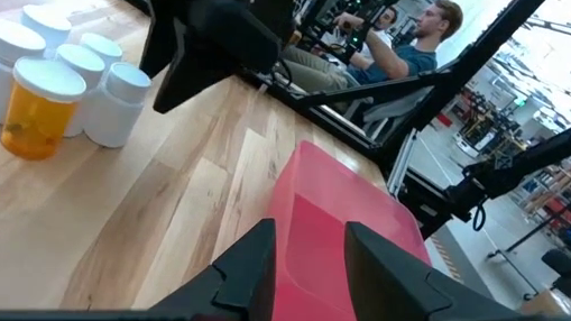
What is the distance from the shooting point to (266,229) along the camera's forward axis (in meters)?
0.097

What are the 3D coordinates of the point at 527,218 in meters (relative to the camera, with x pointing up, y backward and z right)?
(-0.637, -3.959, 2.661)

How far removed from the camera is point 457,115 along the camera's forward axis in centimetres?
429.0

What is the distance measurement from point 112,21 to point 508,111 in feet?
14.490

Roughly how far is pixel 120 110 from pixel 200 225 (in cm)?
12.7

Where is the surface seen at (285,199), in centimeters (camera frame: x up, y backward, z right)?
(-3.9, -36.0, 0.0)

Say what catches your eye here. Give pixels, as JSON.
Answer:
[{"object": "person", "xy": [431, 23]}]

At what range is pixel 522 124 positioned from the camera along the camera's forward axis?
156.11 inches

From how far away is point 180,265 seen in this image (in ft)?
0.947

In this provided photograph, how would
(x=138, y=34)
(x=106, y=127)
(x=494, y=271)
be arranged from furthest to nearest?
(x=494, y=271)
(x=138, y=34)
(x=106, y=127)

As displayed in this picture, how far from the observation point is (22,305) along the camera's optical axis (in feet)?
0.659

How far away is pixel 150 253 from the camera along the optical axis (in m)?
0.281

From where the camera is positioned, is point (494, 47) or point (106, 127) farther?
point (494, 47)

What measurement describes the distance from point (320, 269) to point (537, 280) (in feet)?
11.882

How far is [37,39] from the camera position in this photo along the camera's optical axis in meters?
0.280

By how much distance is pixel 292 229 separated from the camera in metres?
0.423

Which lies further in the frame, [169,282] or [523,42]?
[523,42]

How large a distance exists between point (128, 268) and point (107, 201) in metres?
0.067
